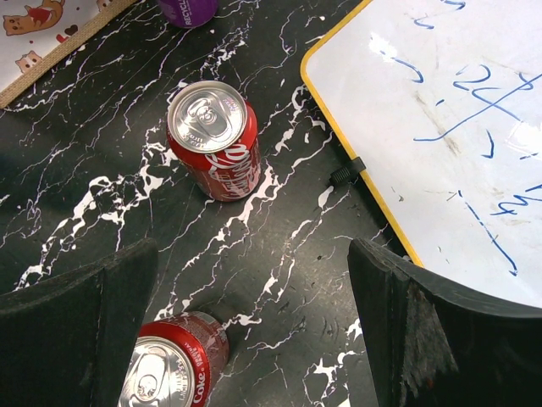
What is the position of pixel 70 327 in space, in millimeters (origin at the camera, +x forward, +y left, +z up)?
(80, 49, -29)

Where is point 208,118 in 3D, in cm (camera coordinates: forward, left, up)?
(22.4, 4.2, 5.9)

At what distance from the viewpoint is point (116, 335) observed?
0.106 meters

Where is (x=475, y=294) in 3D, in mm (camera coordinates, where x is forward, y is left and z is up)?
(85, -52, -23)

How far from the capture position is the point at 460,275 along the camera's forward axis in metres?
0.273

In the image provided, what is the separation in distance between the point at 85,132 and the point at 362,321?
338 millimetres

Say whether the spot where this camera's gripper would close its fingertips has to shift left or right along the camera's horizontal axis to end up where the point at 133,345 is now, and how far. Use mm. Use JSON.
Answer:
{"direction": "left", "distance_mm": 42}

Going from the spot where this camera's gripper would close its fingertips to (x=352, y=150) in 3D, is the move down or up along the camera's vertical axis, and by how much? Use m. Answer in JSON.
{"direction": "up", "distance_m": 0.069}

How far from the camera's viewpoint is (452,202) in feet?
0.893

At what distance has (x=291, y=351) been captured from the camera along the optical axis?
29.8 cm

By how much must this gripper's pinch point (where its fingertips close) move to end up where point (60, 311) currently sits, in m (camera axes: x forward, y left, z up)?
(-0.074, 0.040, -0.007)

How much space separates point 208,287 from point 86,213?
0.467 ft

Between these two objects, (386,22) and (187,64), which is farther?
(187,64)

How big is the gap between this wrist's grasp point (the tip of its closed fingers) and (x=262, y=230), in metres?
0.173

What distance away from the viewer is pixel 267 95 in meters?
0.355

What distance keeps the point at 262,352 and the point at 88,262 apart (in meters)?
0.185

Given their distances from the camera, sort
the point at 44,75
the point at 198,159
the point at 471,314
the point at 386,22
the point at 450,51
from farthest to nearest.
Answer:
the point at 44,75 → the point at 386,22 → the point at 450,51 → the point at 198,159 → the point at 471,314

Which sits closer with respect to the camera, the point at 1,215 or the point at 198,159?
the point at 198,159

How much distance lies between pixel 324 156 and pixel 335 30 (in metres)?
0.117

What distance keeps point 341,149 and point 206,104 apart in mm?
164

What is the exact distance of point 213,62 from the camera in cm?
36.4

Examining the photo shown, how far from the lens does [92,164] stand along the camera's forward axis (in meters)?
0.337

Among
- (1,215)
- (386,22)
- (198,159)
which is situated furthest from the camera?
(1,215)

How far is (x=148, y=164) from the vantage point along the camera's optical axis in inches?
13.29

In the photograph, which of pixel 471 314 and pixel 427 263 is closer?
pixel 471 314

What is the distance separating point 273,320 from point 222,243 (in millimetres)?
85

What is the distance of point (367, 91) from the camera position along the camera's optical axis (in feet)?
0.981
